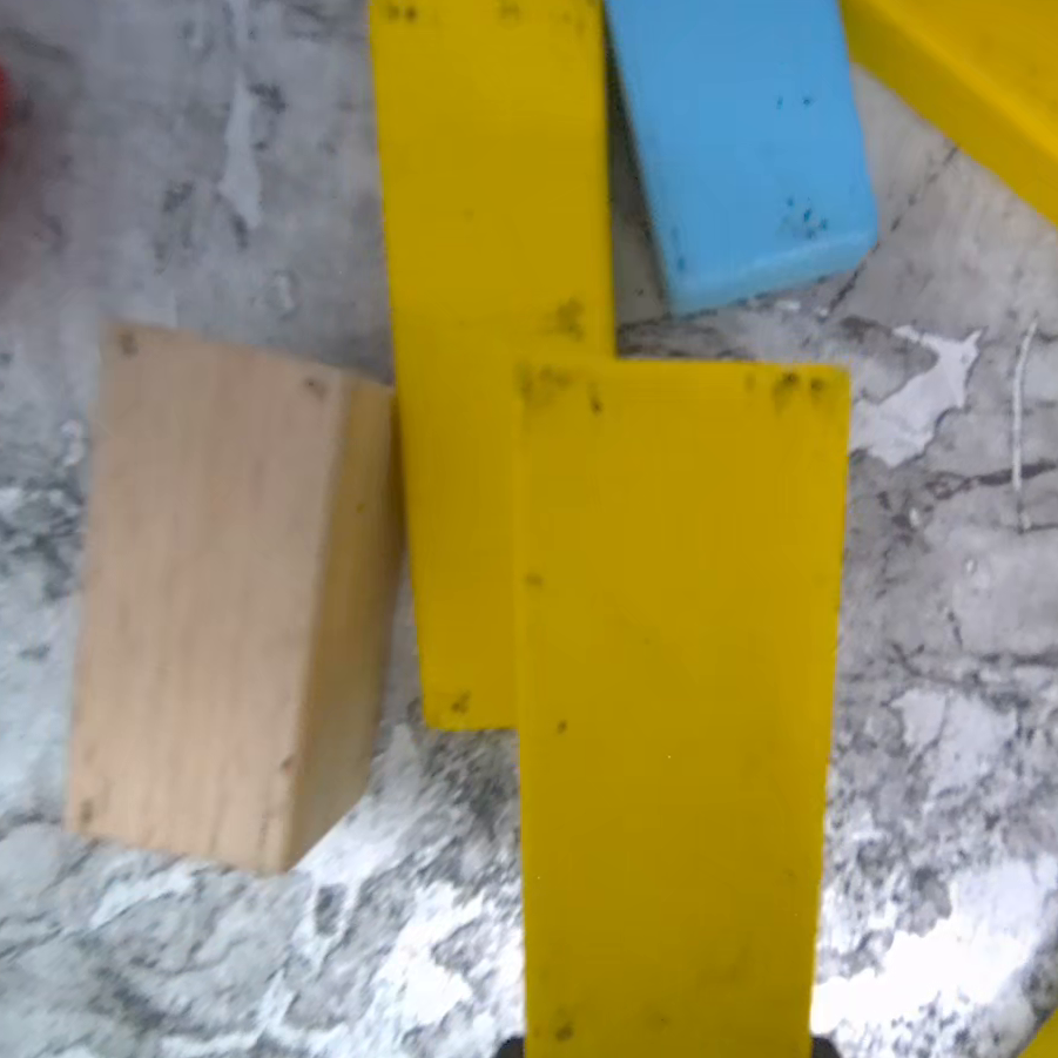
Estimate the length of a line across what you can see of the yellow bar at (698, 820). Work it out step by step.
True size: about 2.8 cm
Edge pixels: (522, 811), (822, 827)
Size in the image = sqrt((822 - 522)^2 + (827 - 811)^2) = 300 px
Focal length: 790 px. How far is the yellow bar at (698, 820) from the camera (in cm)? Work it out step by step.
Distance = focal length * true size / size in the image = 790 * 2.8 / 300 = 7.4 cm
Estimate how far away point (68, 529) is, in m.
0.119
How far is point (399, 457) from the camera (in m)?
0.109
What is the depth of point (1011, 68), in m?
0.098
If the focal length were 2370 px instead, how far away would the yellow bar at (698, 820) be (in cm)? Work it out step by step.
Distance = focal length * true size / size in the image = 2370 * 2.8 / 300 = 22.1 cm
